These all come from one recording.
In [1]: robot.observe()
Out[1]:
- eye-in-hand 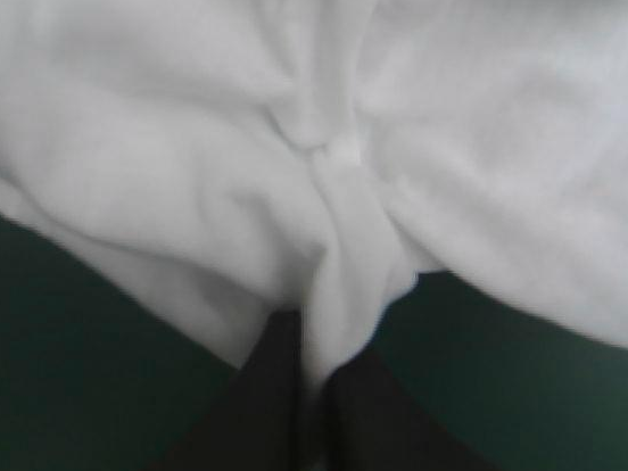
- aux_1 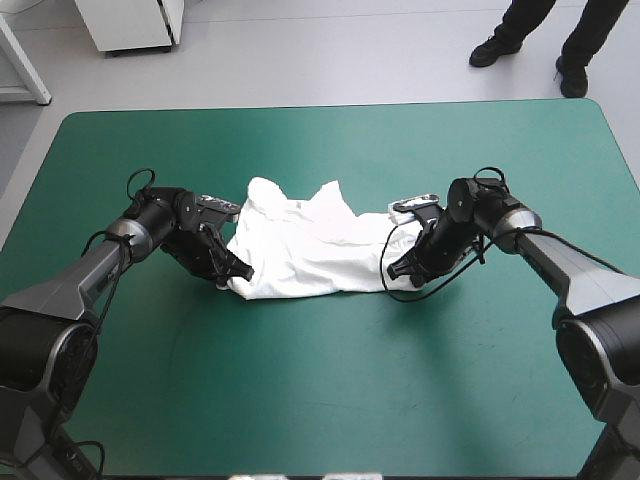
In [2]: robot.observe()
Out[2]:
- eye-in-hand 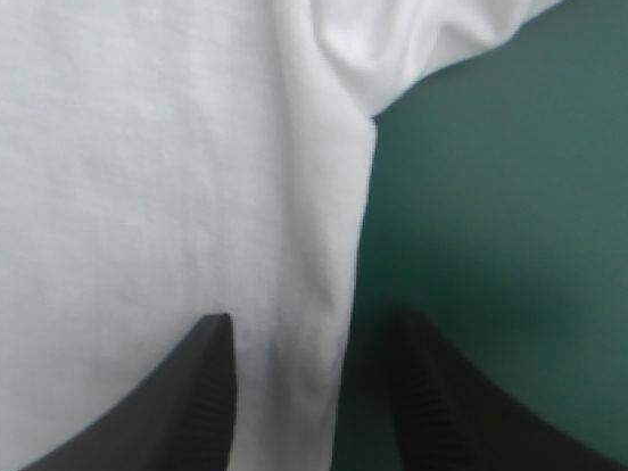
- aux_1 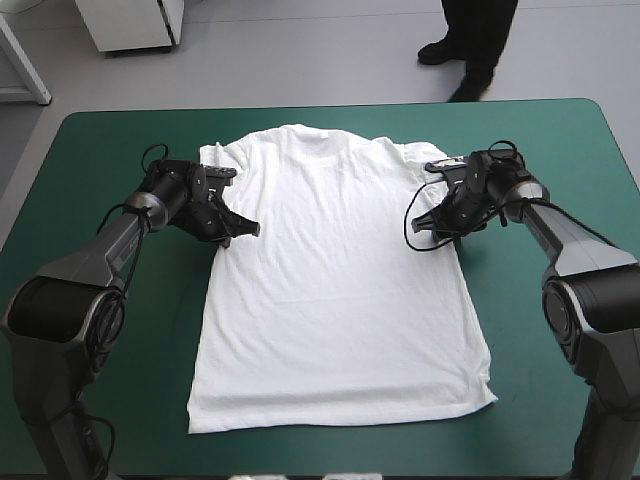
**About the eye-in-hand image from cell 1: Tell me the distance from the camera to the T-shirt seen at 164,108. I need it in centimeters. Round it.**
12 cm.

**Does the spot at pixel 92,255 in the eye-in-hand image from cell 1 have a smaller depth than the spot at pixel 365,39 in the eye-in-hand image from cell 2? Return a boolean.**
False

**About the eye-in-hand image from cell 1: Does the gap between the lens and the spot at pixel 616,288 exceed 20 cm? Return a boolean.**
False

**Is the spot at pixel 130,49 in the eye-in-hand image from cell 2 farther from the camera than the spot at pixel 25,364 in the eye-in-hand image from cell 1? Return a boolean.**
False

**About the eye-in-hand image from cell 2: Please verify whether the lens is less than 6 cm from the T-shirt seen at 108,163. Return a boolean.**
False

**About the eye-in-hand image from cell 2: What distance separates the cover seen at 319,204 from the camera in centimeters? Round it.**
12 cm.

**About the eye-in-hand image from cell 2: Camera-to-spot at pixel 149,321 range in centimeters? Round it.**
12 cm.

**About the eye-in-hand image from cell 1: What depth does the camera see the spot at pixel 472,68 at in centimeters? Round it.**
11 cm.

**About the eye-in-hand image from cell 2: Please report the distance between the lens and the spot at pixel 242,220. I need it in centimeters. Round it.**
12 cm.

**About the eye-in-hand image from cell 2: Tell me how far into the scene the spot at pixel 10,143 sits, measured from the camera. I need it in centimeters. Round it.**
12 cm.

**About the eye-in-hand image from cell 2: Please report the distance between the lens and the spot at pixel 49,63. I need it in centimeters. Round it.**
11 cm.

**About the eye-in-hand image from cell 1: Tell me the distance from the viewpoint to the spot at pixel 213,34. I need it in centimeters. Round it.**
11 cm.

